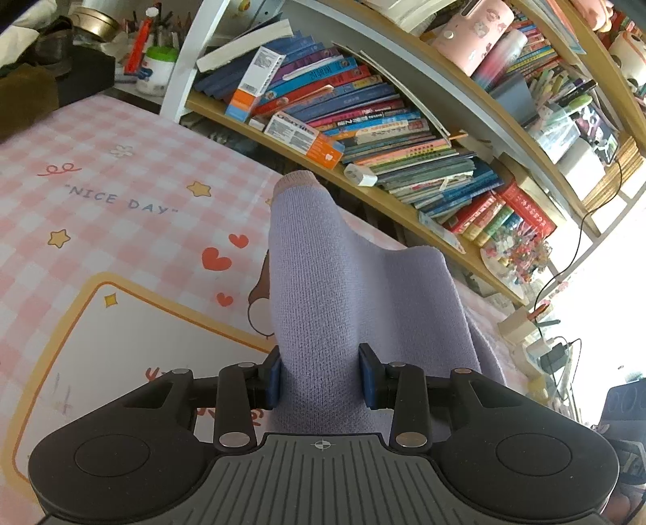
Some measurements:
Question: From the viewpoint of this shot, is the bookshelf @ column 363, row 121 under 1.1 m away?
Answer: Yep.

Question: What's the z-distance of the pink checked mat @ column 120, row 210 from the camera? I need it in metres. Roughly is fine.
Answer: 0.27 m.

